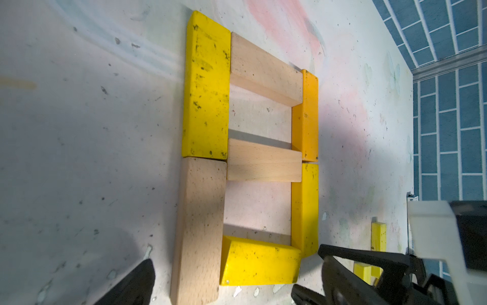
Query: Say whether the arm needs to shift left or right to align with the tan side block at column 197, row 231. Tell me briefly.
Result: The tan side block at column 197, row 231 is positioned to the gripper's left.
